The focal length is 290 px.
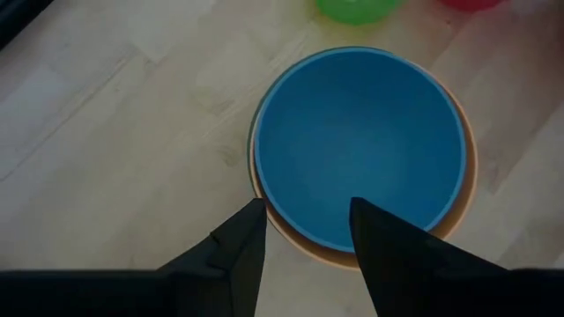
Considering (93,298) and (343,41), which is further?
(343,41)

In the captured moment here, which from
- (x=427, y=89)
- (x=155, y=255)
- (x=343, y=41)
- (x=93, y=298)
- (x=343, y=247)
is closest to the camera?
(x=93, y=298)

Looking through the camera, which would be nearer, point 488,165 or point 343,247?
point 343,247

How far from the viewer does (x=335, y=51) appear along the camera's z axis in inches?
8.56

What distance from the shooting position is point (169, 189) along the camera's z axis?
0.927ft

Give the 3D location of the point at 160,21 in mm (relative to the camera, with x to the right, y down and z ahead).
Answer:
(-131, -149, 301)

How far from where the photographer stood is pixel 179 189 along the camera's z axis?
0.928 feet

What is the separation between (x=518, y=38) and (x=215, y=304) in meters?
0.408

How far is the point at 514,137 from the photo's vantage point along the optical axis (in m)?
0.298

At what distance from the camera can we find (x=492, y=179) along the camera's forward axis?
29.3 centimetres

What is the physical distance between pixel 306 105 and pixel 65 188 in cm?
25.0

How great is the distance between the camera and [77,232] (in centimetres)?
27.6

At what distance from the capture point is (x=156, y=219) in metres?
0.279

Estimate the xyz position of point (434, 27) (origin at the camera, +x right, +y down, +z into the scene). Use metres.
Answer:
(0.165, -0.146, 0.309)

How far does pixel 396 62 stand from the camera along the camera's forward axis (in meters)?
0.219

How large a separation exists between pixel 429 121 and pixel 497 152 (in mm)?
128

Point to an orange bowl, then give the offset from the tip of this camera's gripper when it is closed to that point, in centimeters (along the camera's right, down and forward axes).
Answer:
(464,190), offset (12.3, 0.3, 10.0)

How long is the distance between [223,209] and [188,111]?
10.6cm
